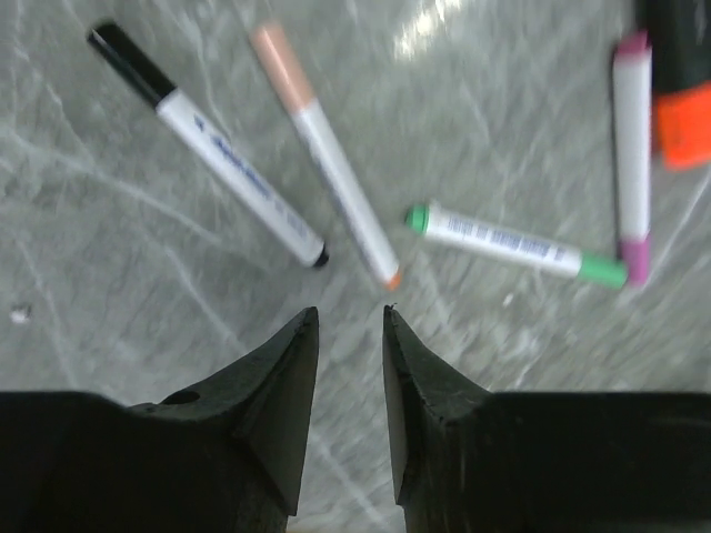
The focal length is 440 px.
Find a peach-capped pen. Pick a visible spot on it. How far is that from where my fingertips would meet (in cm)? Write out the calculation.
Where the fingertips would meet: pixel (348, 318), depth ~ 14.9 cm
Peach-capped pen: pixel (322, 167), depth ~ 18.1 cm
Forward = object depth - fingertip depth = 18.1 - 14.9 = 3.2 cm
Right of the fingertips ~ -1.2 cm
Down from the fingertips ~ -5.9 cm
Straight-line distance = sqrt(forward**2 + right**2 + down**2) = sqrt(3.2**2 + (-1.2)**2 + (-5.9)**2) = 6.8 cm
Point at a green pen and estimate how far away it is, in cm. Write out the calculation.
Position in the image: (516, 244)
Edge pixels: (511, 262), (520, 233)
Span in pixels = sqrt((520 - 511)**2 + (262 - 233)**2) = 30 px
Real span ~ 1.4 cm
Distance from the camera = focal length * real span / span in pixels = 440 * 1.4 / 30 = 20.5 cm
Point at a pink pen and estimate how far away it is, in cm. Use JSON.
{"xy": [634, 156], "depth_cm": 19.4}
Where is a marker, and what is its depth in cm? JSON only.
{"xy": [678, 101], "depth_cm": 17.7}
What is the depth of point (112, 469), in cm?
3.7
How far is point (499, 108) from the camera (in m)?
0.184
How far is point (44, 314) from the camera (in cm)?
20.8
